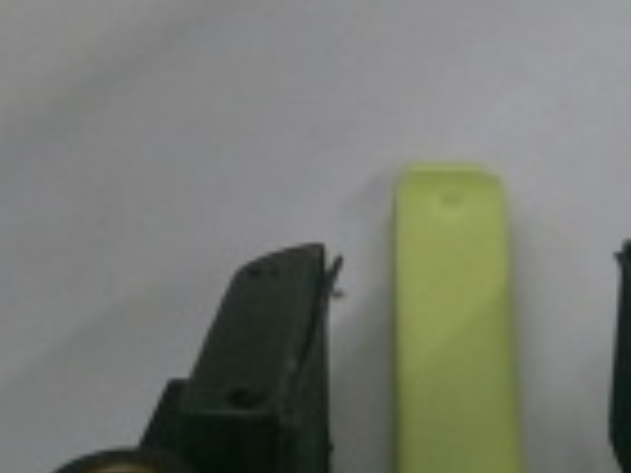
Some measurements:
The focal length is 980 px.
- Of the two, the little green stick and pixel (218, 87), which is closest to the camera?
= little green stick
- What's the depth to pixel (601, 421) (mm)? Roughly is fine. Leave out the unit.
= 115
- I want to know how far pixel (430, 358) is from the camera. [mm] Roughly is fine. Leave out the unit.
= 108
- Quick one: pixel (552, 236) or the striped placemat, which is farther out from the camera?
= Not found.
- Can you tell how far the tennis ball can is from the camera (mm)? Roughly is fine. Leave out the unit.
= Can't see any tennis ball can.
